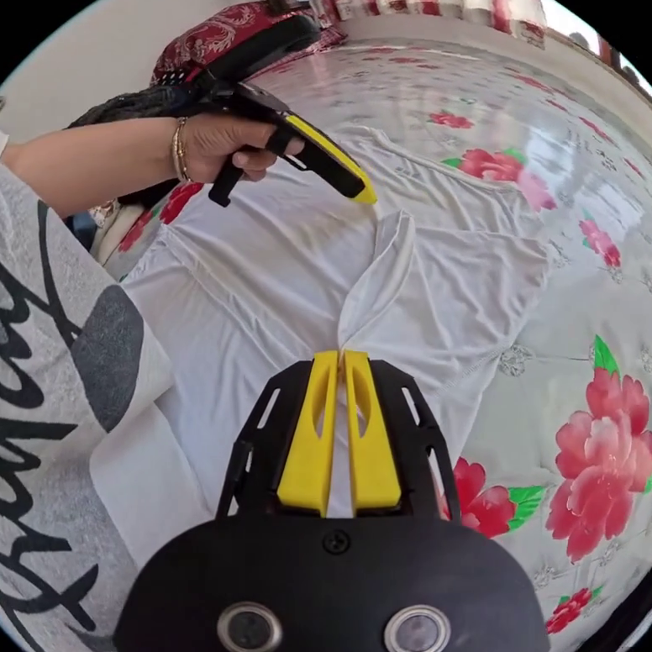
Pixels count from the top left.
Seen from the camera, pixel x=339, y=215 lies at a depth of 261mm.
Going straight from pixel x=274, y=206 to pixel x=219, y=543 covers 337mm.
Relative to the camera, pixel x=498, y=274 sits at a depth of 194mm.
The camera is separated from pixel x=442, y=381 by 174mm.
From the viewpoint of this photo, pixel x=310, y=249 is 252mm away.
